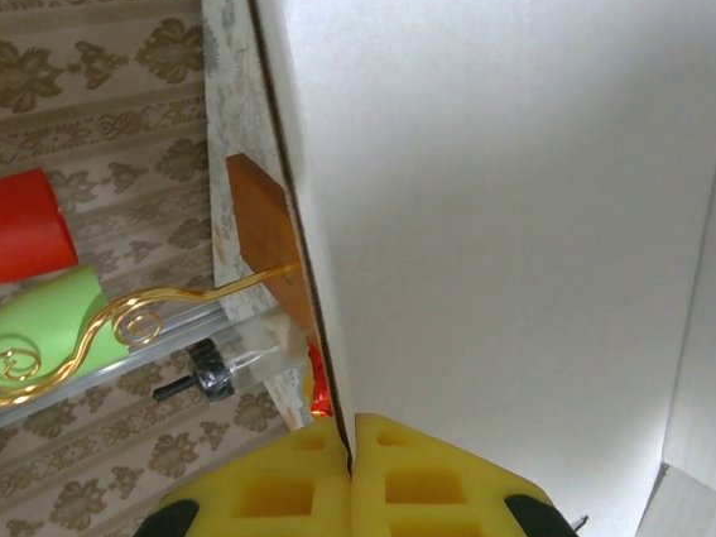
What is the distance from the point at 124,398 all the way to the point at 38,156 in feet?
1.453

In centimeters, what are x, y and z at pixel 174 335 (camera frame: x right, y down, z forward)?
(-30.6, 11.2, 81.7)

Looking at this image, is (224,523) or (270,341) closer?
(224,523)

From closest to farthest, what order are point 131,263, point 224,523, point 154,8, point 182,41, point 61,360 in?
1. point 224,523
2. point 61,360
3. point 154,8
4. point 182,41
5. point 131,263

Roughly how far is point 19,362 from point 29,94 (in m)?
0.230

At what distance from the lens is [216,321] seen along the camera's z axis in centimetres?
85.3

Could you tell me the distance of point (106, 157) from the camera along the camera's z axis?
0.503 metres

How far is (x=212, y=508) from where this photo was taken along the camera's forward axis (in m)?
0.062

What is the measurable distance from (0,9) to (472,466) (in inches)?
17.84

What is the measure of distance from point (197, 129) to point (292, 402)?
35.8 centimetres

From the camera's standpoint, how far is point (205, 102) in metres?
0.518

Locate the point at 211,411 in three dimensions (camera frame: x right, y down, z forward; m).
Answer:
(-0.234, 0.228, 0.786)

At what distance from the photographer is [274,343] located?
48.4 centimetres

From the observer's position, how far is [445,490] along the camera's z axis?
7.2 centimetres

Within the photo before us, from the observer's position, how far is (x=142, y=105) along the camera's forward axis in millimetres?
479

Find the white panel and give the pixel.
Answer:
(505, 180)

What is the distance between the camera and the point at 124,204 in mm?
567

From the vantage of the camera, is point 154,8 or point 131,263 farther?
point 131,263
